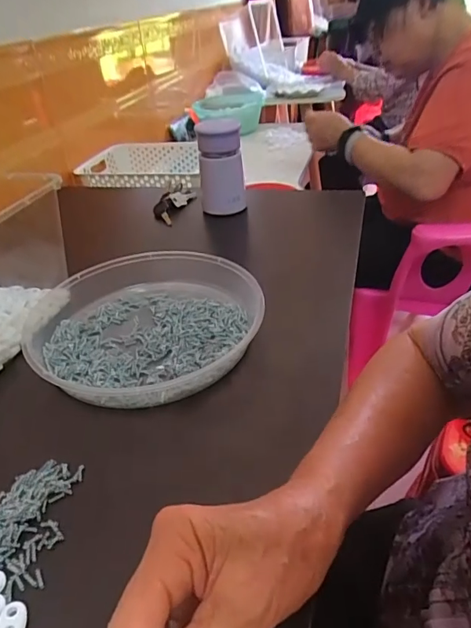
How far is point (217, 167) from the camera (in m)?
0.672
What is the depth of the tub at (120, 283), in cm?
47.8
